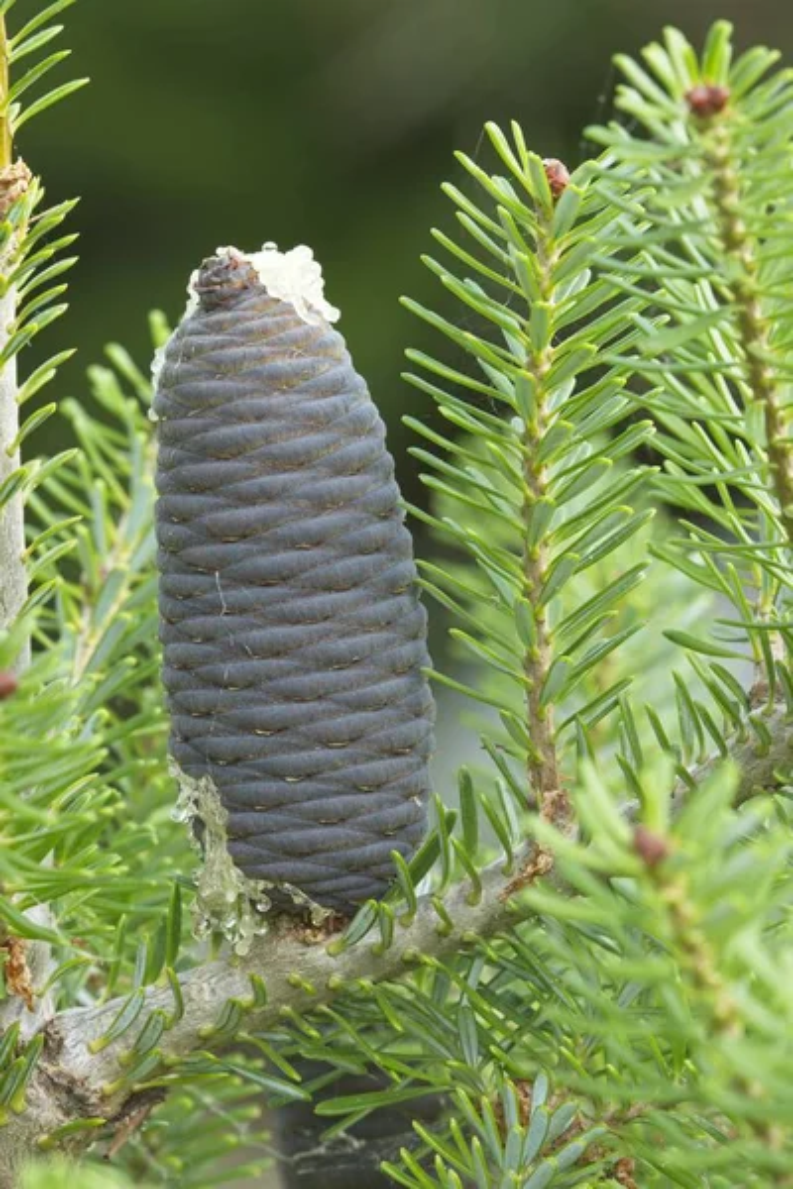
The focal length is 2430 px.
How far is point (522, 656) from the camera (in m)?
0.300
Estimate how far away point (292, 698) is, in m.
0.285
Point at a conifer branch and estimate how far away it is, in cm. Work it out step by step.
Location: (536, 567)
Edges: (542, 211), (548, 817)
Size in pixels = sqrt((548 - 542)^2 + (817 - 211)^2) = 606 px
True size: about 7.4 cm
Distance = focal length * true size / size in pixels = 2430 * 7.4 / 606 = 29.7 cm
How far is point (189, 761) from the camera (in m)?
0.292
